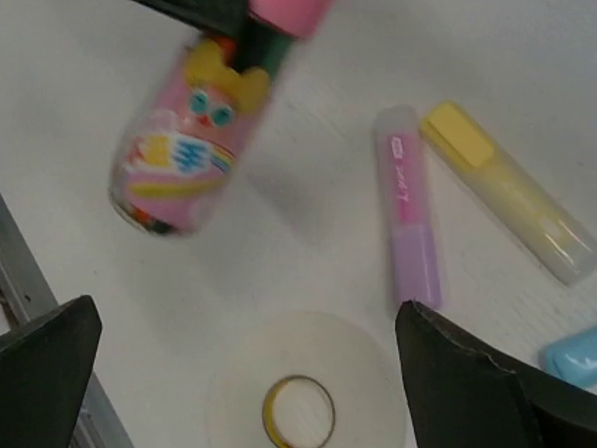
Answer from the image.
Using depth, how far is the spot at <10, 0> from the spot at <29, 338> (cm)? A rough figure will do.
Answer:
48
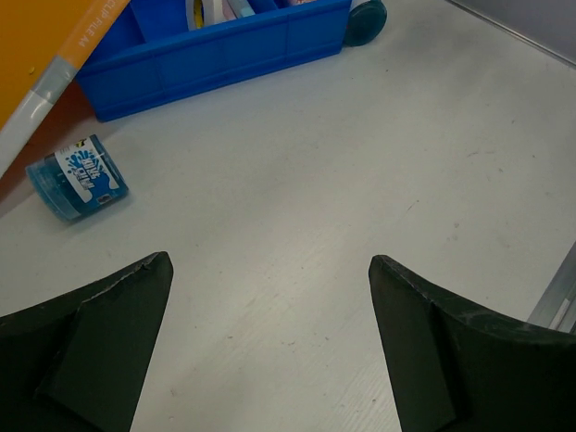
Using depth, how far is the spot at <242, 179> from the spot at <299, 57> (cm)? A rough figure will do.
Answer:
20
